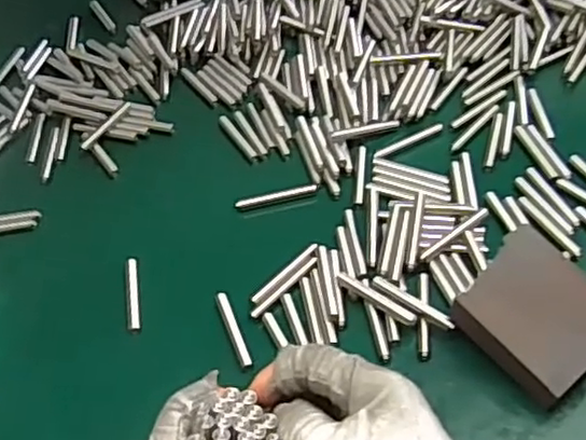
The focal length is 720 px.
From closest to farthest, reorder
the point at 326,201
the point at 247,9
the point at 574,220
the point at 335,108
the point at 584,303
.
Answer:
the point at 584,303 → the point at 574,220 → the point at 326,201 → the point at 335,108 → the point at 247,9

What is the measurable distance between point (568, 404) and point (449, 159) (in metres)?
0.199

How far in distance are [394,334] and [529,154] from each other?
18.0 centimetres

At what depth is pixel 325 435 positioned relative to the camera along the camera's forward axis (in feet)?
0.993

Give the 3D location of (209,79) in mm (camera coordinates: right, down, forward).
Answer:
(-71, -121, 619)

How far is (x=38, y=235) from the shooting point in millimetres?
530

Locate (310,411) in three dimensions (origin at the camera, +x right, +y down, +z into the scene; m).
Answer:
(0.008, 0.086, 0.322)

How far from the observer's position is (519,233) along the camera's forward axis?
1.344ft

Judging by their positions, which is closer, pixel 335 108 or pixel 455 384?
pixel 455 384

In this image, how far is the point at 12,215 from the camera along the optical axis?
54.6 cm

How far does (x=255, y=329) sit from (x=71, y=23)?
0.419 m

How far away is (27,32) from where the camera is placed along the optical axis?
70.6 cm

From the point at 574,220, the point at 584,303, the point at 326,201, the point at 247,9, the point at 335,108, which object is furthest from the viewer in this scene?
the point at 247,9

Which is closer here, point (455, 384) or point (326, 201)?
point (455, 384)

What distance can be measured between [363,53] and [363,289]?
0.250m

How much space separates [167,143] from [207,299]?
166 mm

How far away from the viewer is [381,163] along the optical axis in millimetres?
524

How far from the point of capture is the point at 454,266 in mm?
449

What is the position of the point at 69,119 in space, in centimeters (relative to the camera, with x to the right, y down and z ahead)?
(-18.6, -8.4, 60.9)

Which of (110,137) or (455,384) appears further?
(110,137)

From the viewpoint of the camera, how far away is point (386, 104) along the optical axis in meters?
0.562

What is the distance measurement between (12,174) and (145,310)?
19.2 centimetres

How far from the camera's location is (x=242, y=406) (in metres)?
0.329
